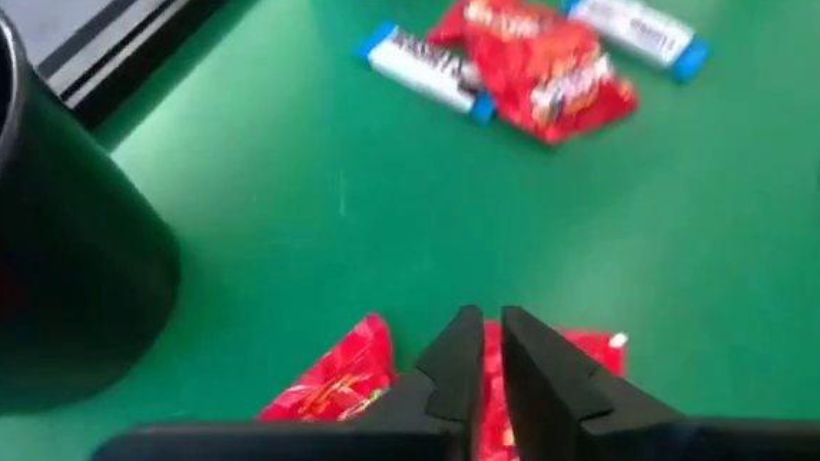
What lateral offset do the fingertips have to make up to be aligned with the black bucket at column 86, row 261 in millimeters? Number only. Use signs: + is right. -138
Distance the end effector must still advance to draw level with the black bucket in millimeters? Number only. 51
